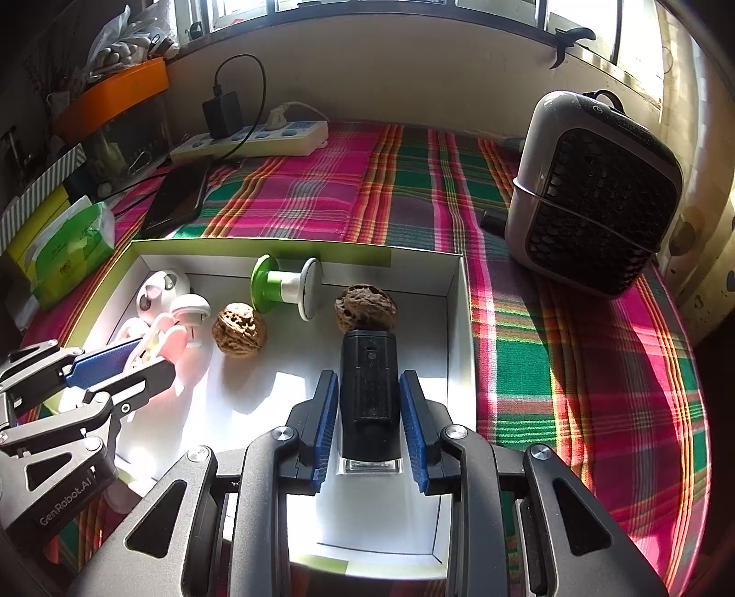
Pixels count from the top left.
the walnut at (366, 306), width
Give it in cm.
~3.0 cm
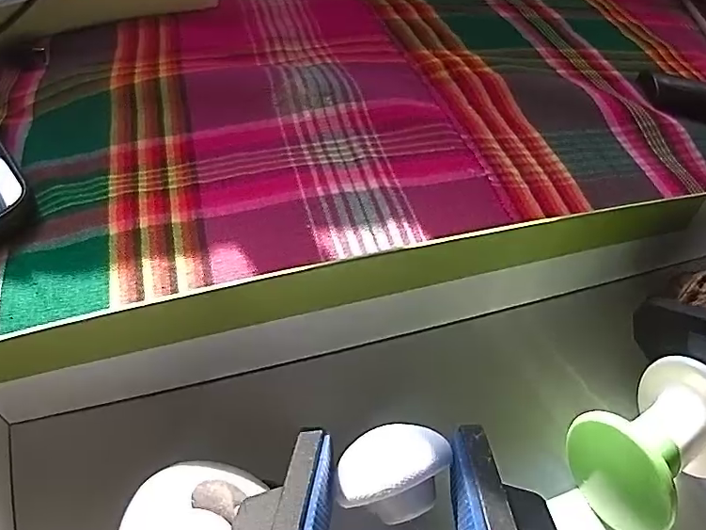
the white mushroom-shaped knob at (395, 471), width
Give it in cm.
~2.0 cm
